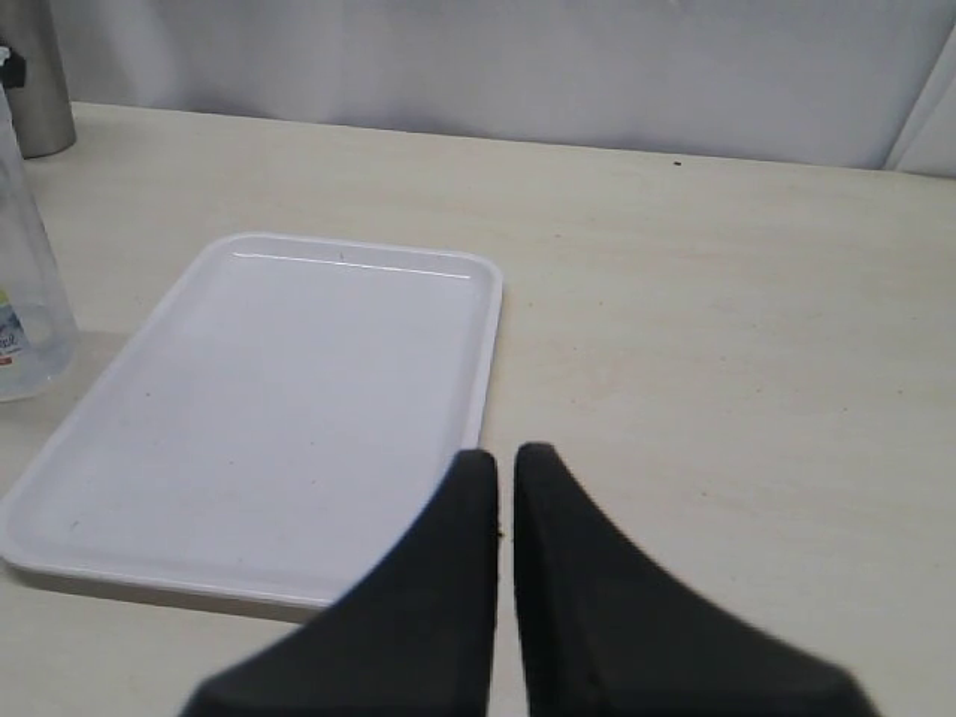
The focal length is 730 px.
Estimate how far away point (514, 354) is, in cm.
44.6
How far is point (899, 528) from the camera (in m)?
0.356
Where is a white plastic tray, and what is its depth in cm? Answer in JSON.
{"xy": [290, 404], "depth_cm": 40.2}
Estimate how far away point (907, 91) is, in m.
0.622
